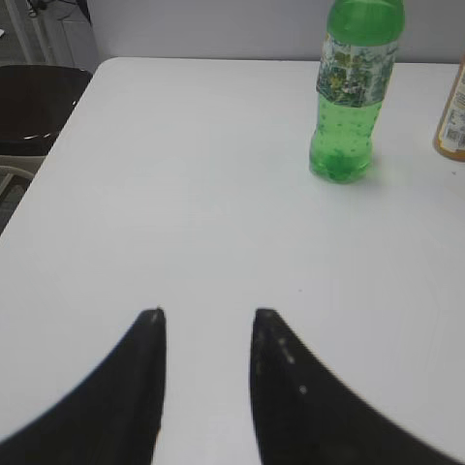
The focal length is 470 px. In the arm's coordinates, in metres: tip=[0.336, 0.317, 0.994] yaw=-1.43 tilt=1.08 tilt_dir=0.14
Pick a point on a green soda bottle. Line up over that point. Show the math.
Green soda bottle: pixel (364, 28)
Where the gripper would land: below the picture
Error right in the picture: about 0.122 m
Error up in the picture: about 0.301 m
Picture right, in the arm's axes = (cos(yaw), sin(yaw)) = (cos(-1.43), sin(-1.43)) = (0.140, -0.990)
Picture up, in the arm's axes = (-sin(yaw), cos(yaw)) = (0.990, 0.140)
Move = error right * picture right + error up * picture up = 0.122 * (0.140, -0.990) + 0.301 * (0.990, 0.140) = (0.315, -0.079) m
Goal = tip + move = (0.336, 0.317) + (0.315, -0.079) = (0.651, 0.238) m
Distance to move = sqrt(0.315^2 + (-0.079)^2) = 0.325 m
Lined up before the move (within 0.02 m)? 0.325 >= 0.02, so no
